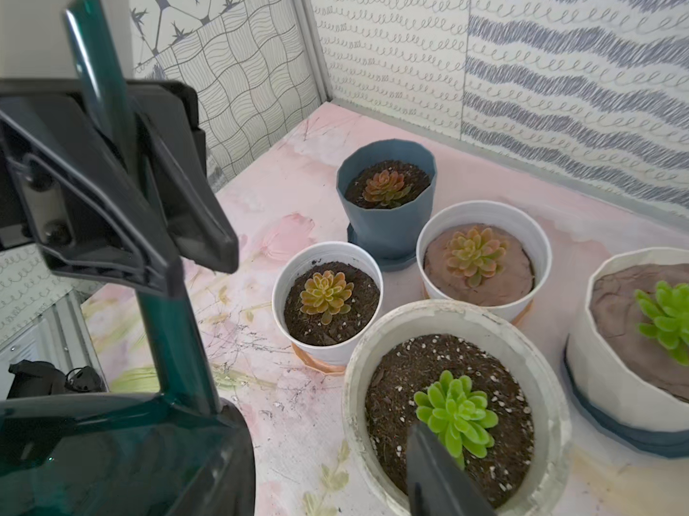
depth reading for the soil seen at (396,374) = 31.2 centimetres.
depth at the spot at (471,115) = 60.4 centimetres.
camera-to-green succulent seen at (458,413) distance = 26.3 centimetres.
